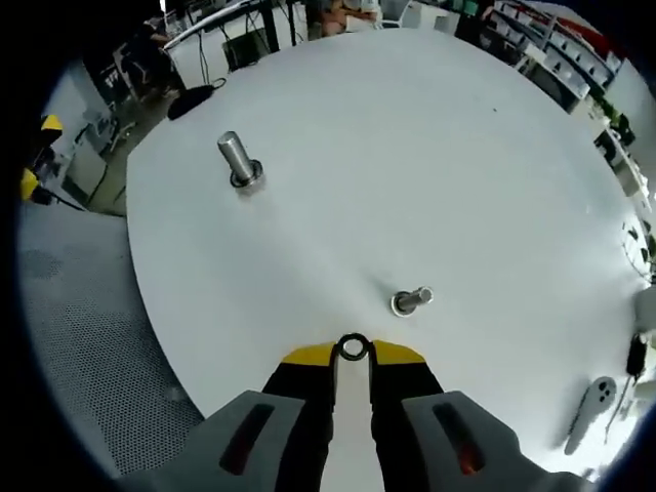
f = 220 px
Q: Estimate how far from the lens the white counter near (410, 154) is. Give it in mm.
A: Looks like 214 mm.
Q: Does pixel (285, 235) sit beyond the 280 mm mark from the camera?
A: no
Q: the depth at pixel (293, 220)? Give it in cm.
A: 18.8 cm from the camera.
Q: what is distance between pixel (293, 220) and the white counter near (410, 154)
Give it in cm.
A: roughly 14.3 cm
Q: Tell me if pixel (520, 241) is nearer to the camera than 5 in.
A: no
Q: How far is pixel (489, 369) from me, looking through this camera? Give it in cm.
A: I'd say 13.9 cm.
